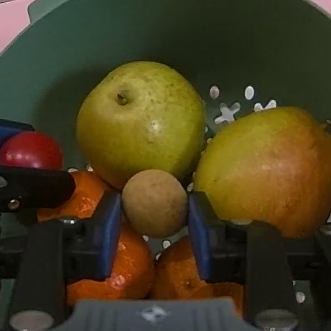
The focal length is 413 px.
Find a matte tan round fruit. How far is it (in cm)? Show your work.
Position in the image: (154, 203)
Edges: (153, 238), (155, 169)
Span in pixels = sqrt((155 - 153)^2 + (238 - 169)^2) = 69 px
True span ≈ 2.3 cm
Distance from the camera = focal length * true span / span in pixels = 413 * 2.3 / 69 = 13.8 cm
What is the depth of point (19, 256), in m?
0.083
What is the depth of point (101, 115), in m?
0.166
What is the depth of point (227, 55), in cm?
19.1
